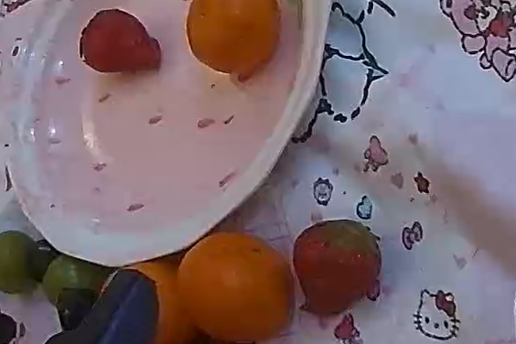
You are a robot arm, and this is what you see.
Measuring how far the strawberry at pixel [337, 255] is from the orange at pixel [234, 284], with the tape's end hooked on the orange at pixel [234, 284], which way does the tape run across the photo: right or left?
Right.
Suppose the strawberry at pixel [337, 255] gets carried past the orange at pixel [234, 284] to its far side. Would it go right or left across the image?
Left.
Of the two sideways gaps around the plate at pixel [123, 168], is the gap to the left border the smaller one?
Yes.
